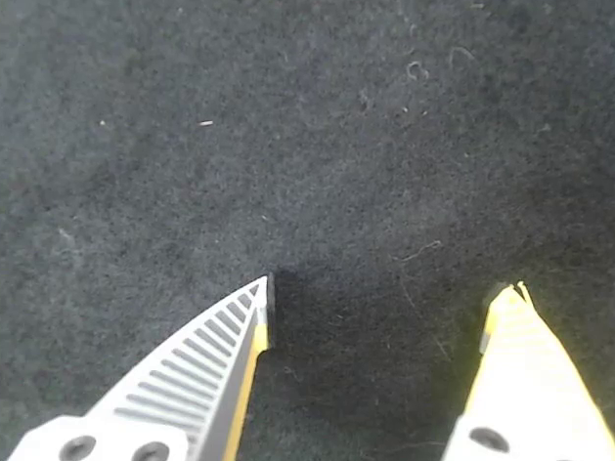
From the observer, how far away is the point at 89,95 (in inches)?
4.54

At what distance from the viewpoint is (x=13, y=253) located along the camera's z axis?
0.122 m

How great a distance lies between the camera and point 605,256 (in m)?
0.122

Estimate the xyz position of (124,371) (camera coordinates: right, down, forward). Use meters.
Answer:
(-0.052, 0.040, 0.127)

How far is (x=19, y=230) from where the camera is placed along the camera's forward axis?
4.75 inches

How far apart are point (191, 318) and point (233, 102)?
2.38 inches

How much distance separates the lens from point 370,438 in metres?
0.129

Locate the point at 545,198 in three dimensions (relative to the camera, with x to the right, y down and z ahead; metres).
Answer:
(0.063, -0.008, 0.119)

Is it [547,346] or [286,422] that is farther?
[286,422]

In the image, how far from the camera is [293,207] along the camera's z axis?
119 millimetres

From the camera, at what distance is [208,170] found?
0.388 ft

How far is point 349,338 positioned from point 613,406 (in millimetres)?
77

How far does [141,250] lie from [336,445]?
0.258 ft

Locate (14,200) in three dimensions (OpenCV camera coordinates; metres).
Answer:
(-0.080, -0.008, 0.119)

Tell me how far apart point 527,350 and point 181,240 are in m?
0.087

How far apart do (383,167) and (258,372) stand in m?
0.067

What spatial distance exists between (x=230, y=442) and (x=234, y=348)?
19mm

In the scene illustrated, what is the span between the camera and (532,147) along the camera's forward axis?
0.117 m

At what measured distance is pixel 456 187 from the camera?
0.119 meters

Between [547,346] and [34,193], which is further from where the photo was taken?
[34,193]
